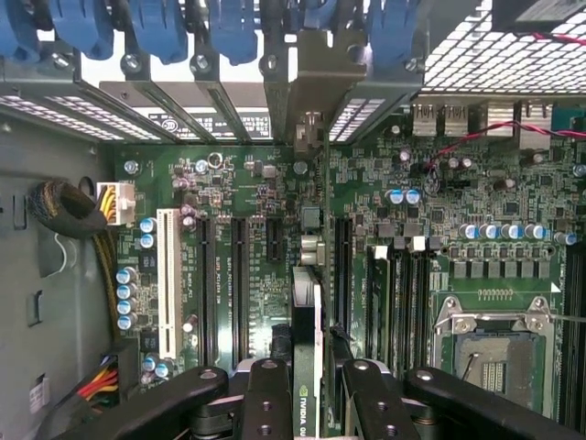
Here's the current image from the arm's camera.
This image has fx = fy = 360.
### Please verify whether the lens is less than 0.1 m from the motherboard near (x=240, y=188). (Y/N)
N

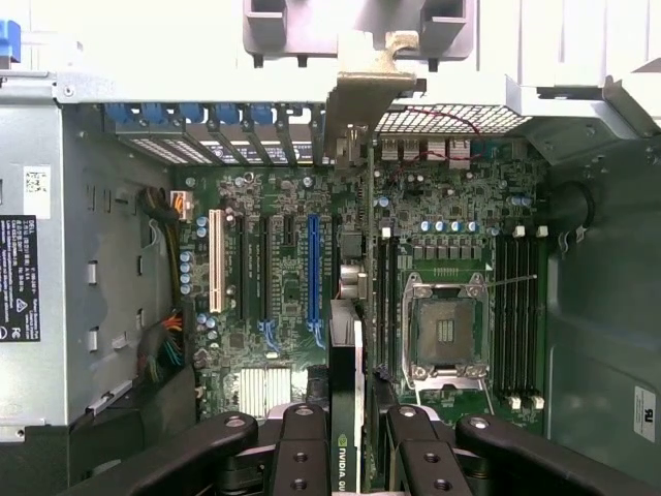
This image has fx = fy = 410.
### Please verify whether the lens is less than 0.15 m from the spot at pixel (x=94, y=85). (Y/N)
N

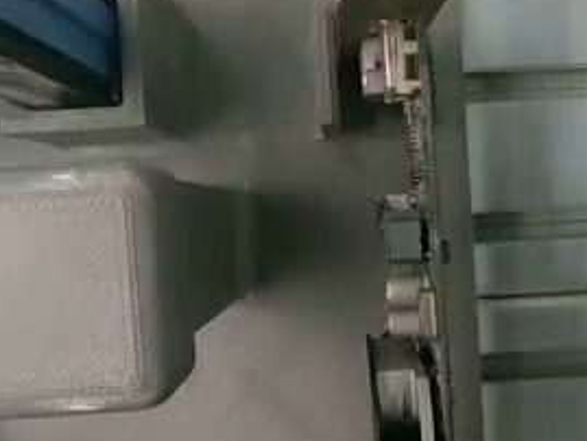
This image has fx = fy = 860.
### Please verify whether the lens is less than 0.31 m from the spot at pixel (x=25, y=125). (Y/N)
Y

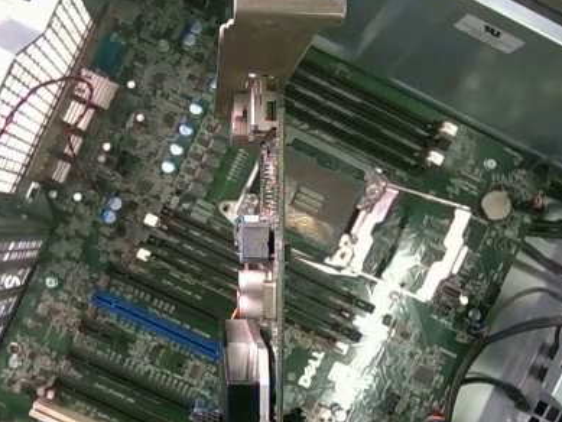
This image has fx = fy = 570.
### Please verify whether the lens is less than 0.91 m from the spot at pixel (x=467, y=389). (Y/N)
Y

